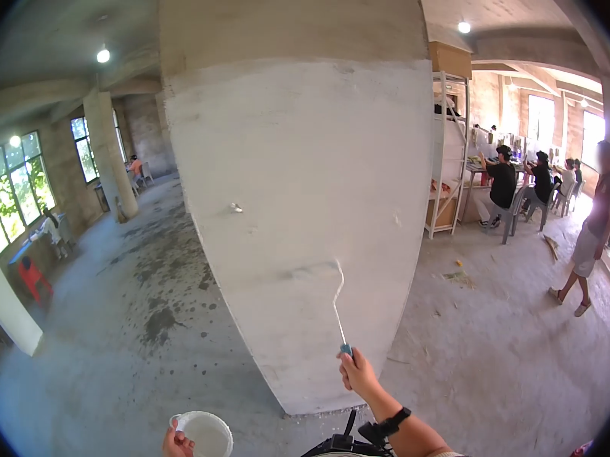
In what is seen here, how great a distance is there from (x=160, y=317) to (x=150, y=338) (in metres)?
0.26

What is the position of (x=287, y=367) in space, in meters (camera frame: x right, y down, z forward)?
(-0.060, 0.499, 0.733)

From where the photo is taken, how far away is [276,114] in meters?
0.36

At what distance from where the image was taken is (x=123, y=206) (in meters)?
3.72

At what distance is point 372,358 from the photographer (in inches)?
30.10

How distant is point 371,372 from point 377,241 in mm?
283

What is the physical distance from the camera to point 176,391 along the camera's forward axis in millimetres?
1209

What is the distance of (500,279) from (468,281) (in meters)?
0.48

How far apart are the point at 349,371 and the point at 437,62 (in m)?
2.67

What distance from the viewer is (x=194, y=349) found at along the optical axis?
1.58m

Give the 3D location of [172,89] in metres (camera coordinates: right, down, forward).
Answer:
(-0.221, -0.236, 0.298)

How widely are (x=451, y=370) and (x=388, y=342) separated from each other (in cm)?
100.3

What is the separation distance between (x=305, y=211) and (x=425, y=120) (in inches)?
12.08

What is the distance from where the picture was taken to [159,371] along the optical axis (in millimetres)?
1344

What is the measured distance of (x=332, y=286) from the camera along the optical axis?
55.8cm

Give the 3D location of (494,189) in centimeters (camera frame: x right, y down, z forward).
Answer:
(246.4, -52.4, 228.1)

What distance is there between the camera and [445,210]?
2531mm

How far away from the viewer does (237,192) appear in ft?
1.36
